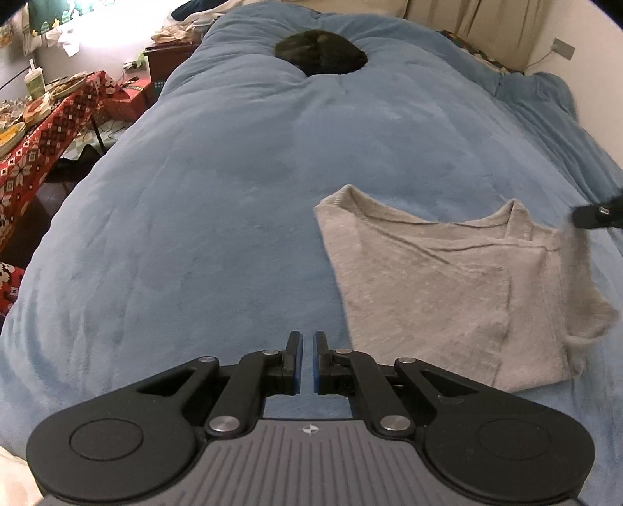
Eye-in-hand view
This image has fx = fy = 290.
[request] Camera-to-pixel (473, 78) range?
[reply] Close to 0.854 m.
[request] How far apart are the gray shirt at (447, 296) and pixel (308, 162) in real space, point to point?
[reply] That's roughly 0.240 m.
[request] 0.2 m — is pixel (308, 162) closer than that to the camera?
[reply] No.
[request] nearer the camera? pixel (442, 84) or the gray shirt at (447, 296)
[reply] I'd say the gray shirt at (447, 296).
